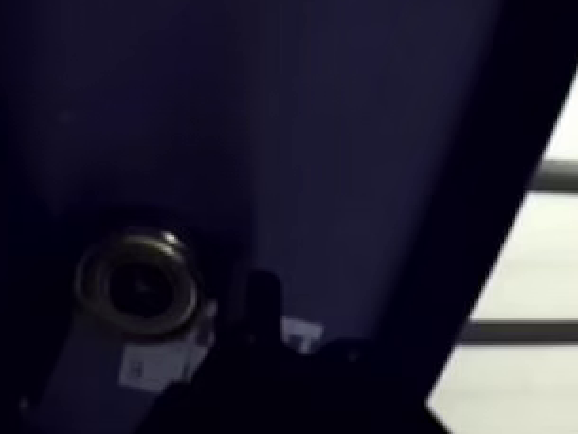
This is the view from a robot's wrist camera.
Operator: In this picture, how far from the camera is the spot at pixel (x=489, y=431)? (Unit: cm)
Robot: 22.2 cm
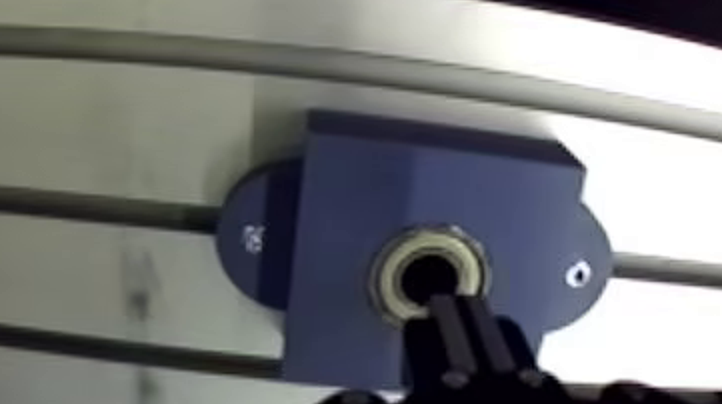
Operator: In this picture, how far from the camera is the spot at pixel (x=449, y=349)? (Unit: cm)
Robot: 15.0 cm
